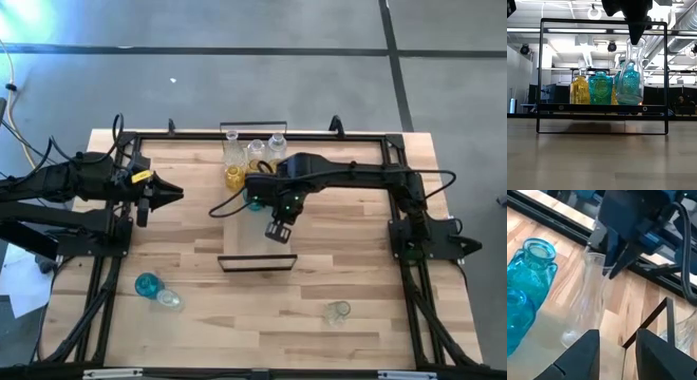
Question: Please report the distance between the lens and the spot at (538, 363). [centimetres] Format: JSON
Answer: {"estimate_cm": 39.4}

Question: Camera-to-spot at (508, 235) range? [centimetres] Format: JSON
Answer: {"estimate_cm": 66.2}

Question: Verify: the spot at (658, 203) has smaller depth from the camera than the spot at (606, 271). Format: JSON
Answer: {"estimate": true}

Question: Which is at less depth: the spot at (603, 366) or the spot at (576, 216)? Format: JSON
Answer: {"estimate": "spot at (603, 366)"}

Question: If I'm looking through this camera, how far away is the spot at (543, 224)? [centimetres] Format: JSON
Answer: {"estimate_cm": 77.0}

